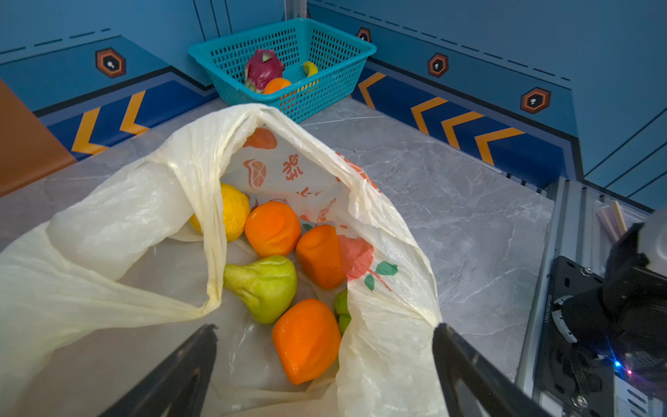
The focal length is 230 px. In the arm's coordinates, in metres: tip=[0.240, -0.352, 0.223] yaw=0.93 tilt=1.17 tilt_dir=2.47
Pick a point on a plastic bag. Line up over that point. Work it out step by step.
Plastic bag: at (126, 216)
Where the gripper would land: (308, 387)
Error right in the image ≈ -0.131 m
Error up in the image ≈ 0.076 m
Image right, in the arm's axes = (cos(yaw), sin(yaw)) = (cos(0.93), sin(0.93)) = (0.598, 0.802)
Image up, in the arm's axes = (-sin(yaw), cos(yaw)) = (-0.802, 0.598)
Move = error right × image right + error up × image up = -0.131 × (0.598, 0.802) + 0.076 × (-0.802, 0.598) = (-0.139, -0.060) m
Goal = tip + move = (0.240, -0.352) + (-0.139, -0.060) = (0.101, -0.412) m
Distance to move = √((-0.139)² + (-0.060)²) = 0.151 m
Lined up before the move (within 0.02 m)? 0.151 ≥ 0.02, so no
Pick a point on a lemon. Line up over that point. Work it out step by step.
Lemon: at (236, 209)
Where the gripper would land: (308, 387)
Error right in the image ≈ -0.105 m
Error up in the image ≈ 0.177 m
Image right, in the arm's axes = (cos(yaw), sin(yaw)) = (cos(0.93), sin(0.93)) = (0.598, 0.802)
Image up, in the arm's axes = (-sin(yaw), cos(yaw)) = (-0.802, 0.598)
Move = error right × image right + error up × image up = -0.105 × (0.598, 0.802) + 0.177 × (-0.802, 0.598) = (-0.205, 0.022) m
Goal = tip + move = (0.240, -0.352) + (-0.205, 0.022) = (0.035, -0.330) m
Distance to move = √((-0.205)² + 0.022²) = 0.206 m
Lined up before the move (within 0.02 m)? 0.206 ≥ 0.02, so no
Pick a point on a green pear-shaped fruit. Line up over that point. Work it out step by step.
Green pear-shaped fruit: at (266, 285)
Where the gripper would land: (308, 387)
Error right in the image ≈ -0.050 m
Error up in the image ≈ 0.080 m
Image right, in the arm's axes = (cos(yaw), sin(yaw)) = (cos(0.93), sin(0.93)) = (0.598, 0.802)
Image up, in the arm's axes = (-sin(yaw), cos(yaw)) = (-0.802, 0.598)
Move = error right × image right + error up × image up = -0.050 × (0.598, 0.802) + 0.080 × (-0.802, 0.598) = (-0.094, 0.008) m
Goal = tip + move = (0.240, -0.352) + (-0.094, 0.008) = (0.146, -0.344) m
Distance to move = √((-0.094)² + 0.008²) = 0.094 m
Lined up before the move (within 0.02 m)? 0.094 ≥ 0.02, so no
